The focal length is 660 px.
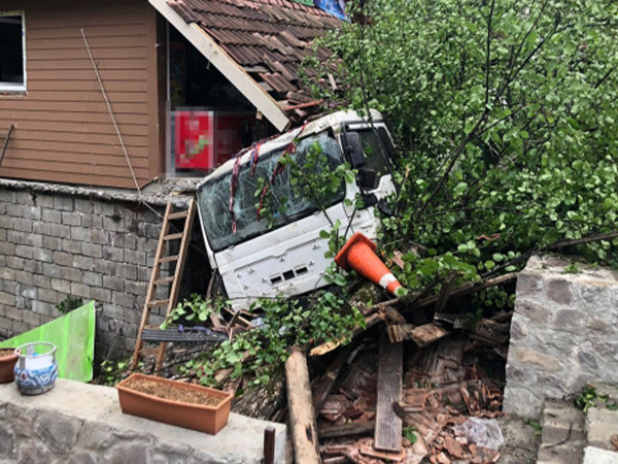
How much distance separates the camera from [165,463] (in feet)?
10.9

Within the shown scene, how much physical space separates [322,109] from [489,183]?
2608mm

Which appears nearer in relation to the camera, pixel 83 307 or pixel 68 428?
pixel 68 428

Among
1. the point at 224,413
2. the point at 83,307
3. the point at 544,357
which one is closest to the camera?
the point at 224,413

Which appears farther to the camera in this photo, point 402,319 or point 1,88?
point 1,88

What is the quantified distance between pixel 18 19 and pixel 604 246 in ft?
30.1

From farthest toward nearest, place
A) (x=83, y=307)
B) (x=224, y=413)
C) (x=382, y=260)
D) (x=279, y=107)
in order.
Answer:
(x=83, y=307) > (x=279, y=107) > (x=382, y=260) > (x=224, y=413)

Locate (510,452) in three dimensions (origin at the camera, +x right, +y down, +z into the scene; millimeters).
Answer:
(1509, 1652, 5073)

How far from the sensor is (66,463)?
3.56m

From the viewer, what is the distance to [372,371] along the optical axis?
6057 mm

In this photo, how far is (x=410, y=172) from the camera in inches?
267

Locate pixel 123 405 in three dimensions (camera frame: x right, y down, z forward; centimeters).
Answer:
(-100, 94, 353)

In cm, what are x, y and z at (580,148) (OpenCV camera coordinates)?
(247, -76, 621)

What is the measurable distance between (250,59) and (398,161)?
2.38 m

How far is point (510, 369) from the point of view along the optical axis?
17.9 feet

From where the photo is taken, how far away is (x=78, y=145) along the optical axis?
9790mm

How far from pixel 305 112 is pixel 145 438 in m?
5.30

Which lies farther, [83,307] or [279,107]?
[83,307]

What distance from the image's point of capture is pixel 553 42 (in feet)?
18.3

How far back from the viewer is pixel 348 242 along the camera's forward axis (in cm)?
628

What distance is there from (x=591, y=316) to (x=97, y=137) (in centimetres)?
718

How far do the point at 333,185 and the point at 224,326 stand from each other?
6.22ft

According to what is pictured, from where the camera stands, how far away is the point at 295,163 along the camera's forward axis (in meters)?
6.66
